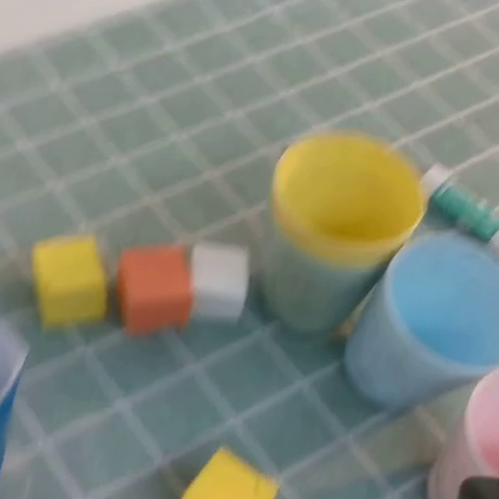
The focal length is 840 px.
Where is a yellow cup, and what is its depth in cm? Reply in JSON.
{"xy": [347, 194], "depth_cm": 47.2}
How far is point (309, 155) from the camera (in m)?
0.452
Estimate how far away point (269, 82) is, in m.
0.628
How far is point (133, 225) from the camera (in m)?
0.536
